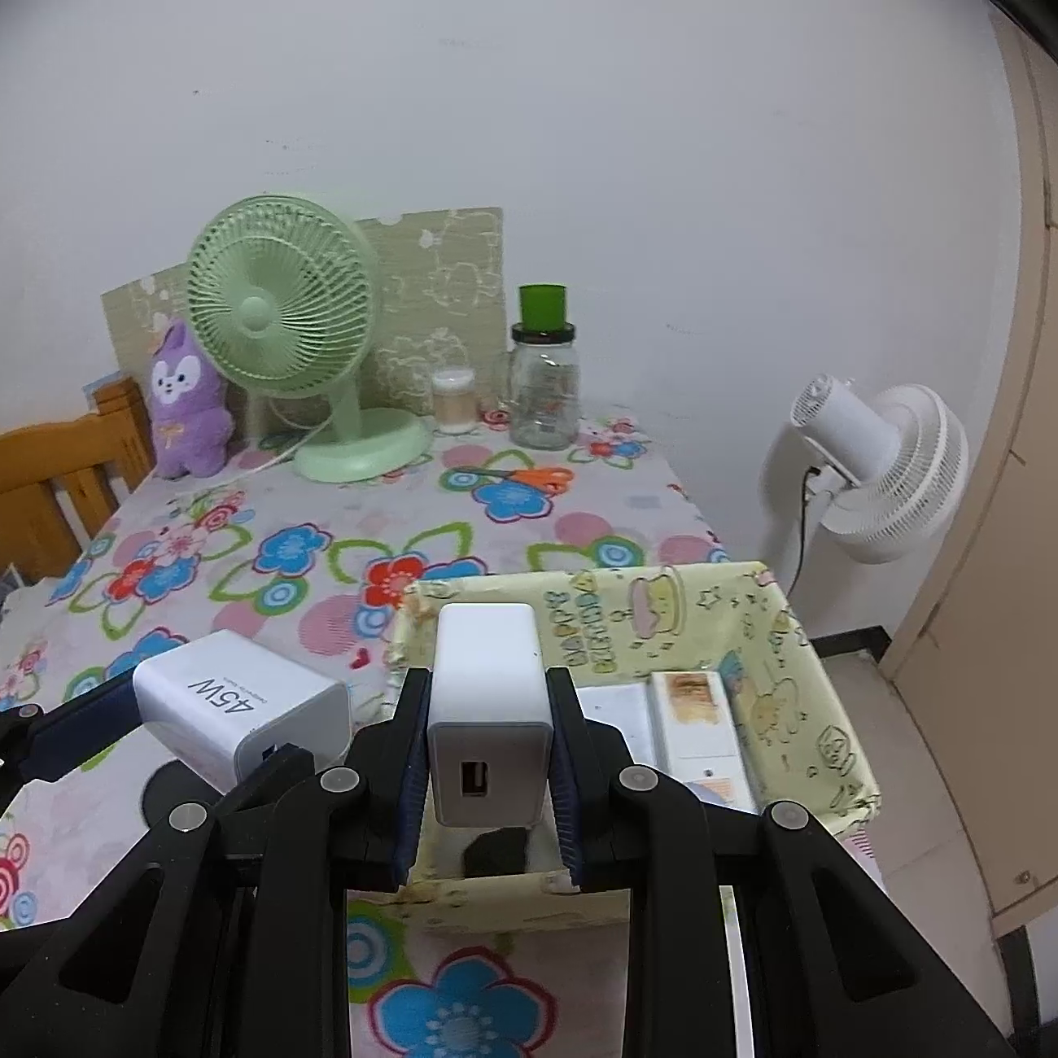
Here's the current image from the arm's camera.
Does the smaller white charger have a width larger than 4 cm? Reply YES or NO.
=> NO
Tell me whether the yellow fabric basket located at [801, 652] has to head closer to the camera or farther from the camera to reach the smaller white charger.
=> closer
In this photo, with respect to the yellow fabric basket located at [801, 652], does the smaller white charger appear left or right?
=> left
